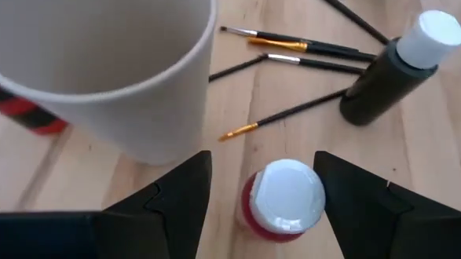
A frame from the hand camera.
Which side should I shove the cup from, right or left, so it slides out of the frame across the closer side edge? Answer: right
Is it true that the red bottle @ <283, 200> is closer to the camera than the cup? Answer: yes
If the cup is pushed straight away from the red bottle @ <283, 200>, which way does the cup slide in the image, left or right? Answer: left
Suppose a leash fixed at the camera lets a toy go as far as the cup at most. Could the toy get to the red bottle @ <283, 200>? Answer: yes
